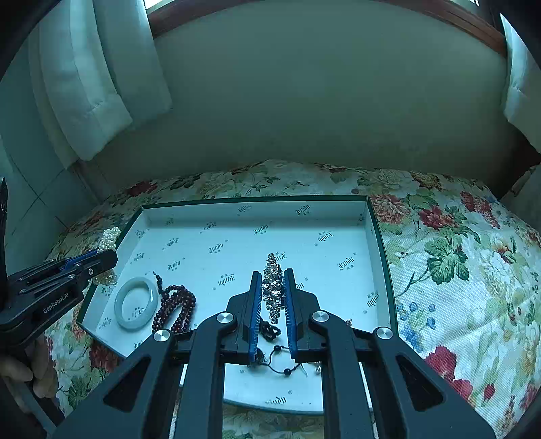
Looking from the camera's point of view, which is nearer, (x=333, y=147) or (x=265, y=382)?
(x=265, y=382)

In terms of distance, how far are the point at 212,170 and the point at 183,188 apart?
0.313 feet

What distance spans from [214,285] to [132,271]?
0.137 meters

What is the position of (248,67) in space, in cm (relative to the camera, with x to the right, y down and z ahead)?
(-4.6, -30.1, 30.7)

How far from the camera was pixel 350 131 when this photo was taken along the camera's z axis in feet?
1.215

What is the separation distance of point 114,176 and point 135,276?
0.514 m

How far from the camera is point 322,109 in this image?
35.0cm

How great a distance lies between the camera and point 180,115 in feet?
1.254

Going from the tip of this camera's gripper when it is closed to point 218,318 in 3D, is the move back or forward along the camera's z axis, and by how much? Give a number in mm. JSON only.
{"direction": "back", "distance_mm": 55}

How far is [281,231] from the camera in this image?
0.245 meters

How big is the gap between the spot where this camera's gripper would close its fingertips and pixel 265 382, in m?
0.090

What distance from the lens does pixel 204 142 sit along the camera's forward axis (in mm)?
423

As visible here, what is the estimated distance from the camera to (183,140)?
0.422 metres

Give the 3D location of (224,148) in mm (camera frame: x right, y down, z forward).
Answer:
(-107, -172, 431)

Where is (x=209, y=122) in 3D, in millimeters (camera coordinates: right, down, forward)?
(-137, -223, 392)

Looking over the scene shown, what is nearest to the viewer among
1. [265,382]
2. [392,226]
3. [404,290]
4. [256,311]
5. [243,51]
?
[256,311]

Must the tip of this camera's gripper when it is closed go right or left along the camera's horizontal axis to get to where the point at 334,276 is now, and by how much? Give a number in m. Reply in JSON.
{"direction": "right", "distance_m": 0.060}

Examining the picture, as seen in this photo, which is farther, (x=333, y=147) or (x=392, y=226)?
(x=333, y=147)

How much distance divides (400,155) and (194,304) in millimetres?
473

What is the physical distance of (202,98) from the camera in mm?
355

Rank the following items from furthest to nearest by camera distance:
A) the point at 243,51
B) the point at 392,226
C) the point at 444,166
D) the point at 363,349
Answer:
1. the point at 444,166
2. the point at 243,51
3. the point at 392,226
4. the point at 363,349

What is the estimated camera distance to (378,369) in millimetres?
50

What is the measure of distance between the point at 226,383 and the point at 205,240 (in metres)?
0.172

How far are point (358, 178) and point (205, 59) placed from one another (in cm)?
37.5

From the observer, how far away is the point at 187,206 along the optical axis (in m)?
0.269

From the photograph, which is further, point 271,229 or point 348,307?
point 271,229

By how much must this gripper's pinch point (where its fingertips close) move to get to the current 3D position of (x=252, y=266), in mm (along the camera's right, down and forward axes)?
(-23, 6, 88)
